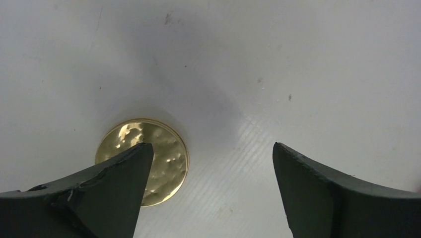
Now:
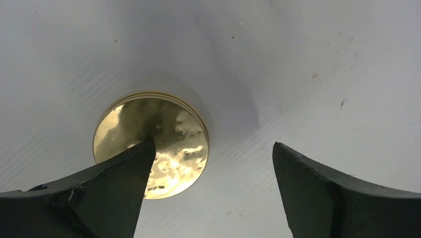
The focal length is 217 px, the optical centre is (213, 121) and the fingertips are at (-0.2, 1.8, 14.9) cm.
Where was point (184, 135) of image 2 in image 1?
[163, 147]
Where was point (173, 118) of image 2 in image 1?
[151, 135]
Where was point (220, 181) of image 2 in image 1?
[205, 183]
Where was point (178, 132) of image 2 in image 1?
[158, 145]
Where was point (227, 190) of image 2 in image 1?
[213, 189]
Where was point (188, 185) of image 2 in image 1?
[177, 189]
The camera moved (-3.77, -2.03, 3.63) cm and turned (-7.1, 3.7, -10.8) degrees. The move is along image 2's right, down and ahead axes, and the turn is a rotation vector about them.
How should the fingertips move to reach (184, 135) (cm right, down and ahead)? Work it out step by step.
Same point in image 1: (163, 147)
Lens distortion: small
Without the rotation = (163, 147) rotated by (7.1, -3.7, 10.8) degrees = (147, 109)
Parallax in x = 147 - 184 = -37 px
Pixels from centre = 147 - 213 = -66 px
Depth = (focal length * move right - pixels from centre * move ahead) / parallax = (217 * (-3.77) - (-66) * 3.63) / (-37) = (-818.09 - (-239.58)) / (-37) = -578.51 / (-37) = 15.6 cm
Right of the camera = (x - centre x) * depth / focal length = (184 - 213) * 15.6 / 217 = -2.1 cm
Down from the camera = (y - centre y) * depth / focal length = (135 - 121) * 15.6 / 217 = 1.0 cm
Offset = (right, down, depth) - fingertips = (-2.1, 1.0, 15.6) - (-0.2, 1.8, 14.9) = (-1.9, -0.8, 0.7) cm
Between the fingers? maybe
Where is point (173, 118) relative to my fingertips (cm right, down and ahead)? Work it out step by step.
Same point in image 1: (151, 135)
Lens distortion: small
Without the rotation = (151, 135) rotated by (7.1, -3.7, 10.8) degrees = (136, 95)
Parallax in x = 136 - 173 = -37 px
Pixels from centre = 136 - 213 = -77 px
Depth = (focal length * move right - pixels from centre * move ahead) / parallax = (217 * (-3.77) - (-77) * 3.63) / (-37) = (-818.09 - (-279.51)) / (-37) = -538.58 / (-37) = 14.6 cm
Right of the camera = (x - centre x) * depth / focal length = (173 - 213) * 14.6 / 217 = -2.7 cm
Down from the camera = (y - centre y) * depth / focal length = (118 - 121) * 14.6 / 217 = -0.2 cm
Offset = (right, down, depth) - fingertips = (-2.7, -0.2, 14.6) - (-0.2, 1.8, 14.9) = (-2.5, -2.0, -0.3) cm
Between the fingers? maybe
